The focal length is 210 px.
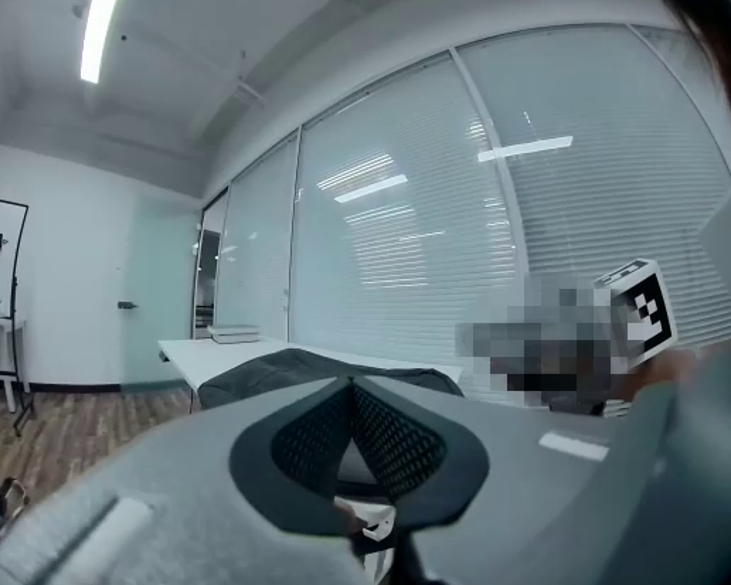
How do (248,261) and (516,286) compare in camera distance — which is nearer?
(516,286)

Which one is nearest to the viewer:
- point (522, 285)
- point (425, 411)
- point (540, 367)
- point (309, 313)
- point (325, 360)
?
point (425, 411)

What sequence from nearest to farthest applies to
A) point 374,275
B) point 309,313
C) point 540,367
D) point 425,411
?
point 425,411 → point 540,367 → point 374,275 → point 309,313

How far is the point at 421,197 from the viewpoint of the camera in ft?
2.706

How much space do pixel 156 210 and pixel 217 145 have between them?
4.726ft

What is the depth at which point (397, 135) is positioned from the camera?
89.6 centimetres

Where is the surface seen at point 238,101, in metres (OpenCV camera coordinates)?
(-1.586, -2.414, 1.828)

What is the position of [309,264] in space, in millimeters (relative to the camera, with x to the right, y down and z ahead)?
(-304, -153, 1128)

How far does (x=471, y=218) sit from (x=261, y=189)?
1.586 metres

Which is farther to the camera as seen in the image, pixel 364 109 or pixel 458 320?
pixel 364 109

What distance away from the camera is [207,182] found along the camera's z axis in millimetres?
2392

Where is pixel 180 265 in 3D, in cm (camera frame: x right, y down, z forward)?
(-239.3, -31.2, 220.3)

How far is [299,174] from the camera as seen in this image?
4.108ft

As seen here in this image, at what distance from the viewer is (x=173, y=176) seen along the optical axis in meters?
2.009

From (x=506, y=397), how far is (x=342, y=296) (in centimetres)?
77.3

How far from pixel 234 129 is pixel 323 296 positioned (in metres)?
2.932

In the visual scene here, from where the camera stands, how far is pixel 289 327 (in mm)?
1174

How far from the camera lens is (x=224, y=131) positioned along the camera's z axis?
2235 mm

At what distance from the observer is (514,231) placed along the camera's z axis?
0.641 metres

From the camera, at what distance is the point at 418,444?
0.228 feet

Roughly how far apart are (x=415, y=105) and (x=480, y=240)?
2.579 ft

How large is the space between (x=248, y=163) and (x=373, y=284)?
182.7 centimetres

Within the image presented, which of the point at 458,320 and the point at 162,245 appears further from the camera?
the point at 162,245
